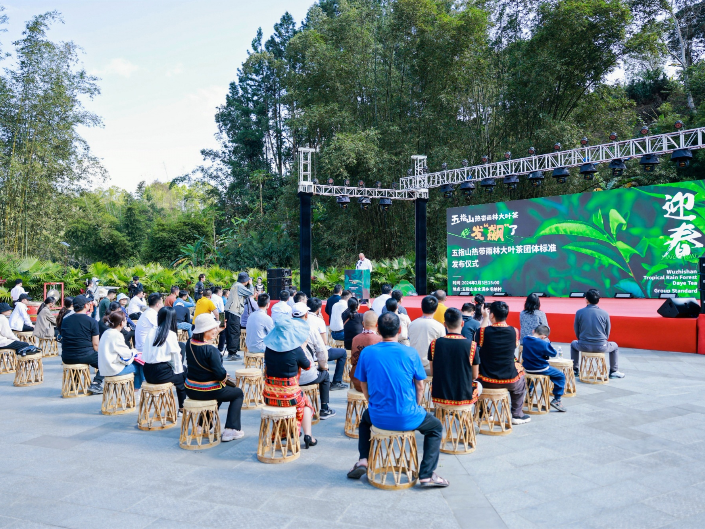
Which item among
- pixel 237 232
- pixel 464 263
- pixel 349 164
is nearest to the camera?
pixel 464 263

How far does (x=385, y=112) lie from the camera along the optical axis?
57.9ft

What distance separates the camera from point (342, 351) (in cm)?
557

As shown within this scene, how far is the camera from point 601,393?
16.9 ft

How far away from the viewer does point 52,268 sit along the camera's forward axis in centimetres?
1467

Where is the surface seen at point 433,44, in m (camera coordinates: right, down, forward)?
(2.52, -6.82, 15.17)

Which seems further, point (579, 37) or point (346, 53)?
point (346, 53)

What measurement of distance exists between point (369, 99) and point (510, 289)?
32.3ft

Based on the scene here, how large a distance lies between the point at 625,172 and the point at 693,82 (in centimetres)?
390

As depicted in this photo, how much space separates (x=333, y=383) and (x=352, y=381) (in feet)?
6.24

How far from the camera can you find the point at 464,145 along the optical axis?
53.6 feet

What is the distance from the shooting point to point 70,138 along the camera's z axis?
1476 centimetres

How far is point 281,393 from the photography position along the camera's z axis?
11.8ft

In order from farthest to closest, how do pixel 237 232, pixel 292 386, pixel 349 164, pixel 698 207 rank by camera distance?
1. pixel 237 232
2. pixel 349 164
3. pixel 698 207
4. pixel 292 386

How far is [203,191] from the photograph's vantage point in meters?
31.6

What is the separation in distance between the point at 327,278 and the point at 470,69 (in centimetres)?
798

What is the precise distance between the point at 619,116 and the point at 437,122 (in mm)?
5492

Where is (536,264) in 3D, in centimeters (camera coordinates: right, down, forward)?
(431, 1, 1147)

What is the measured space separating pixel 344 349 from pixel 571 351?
2.76 m

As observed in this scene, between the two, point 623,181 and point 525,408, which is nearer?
point 525,408

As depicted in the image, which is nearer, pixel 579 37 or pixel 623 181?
pixel 579 37

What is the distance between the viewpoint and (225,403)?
5.15m

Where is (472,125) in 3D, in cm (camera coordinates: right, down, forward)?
(407, -471, 1656)
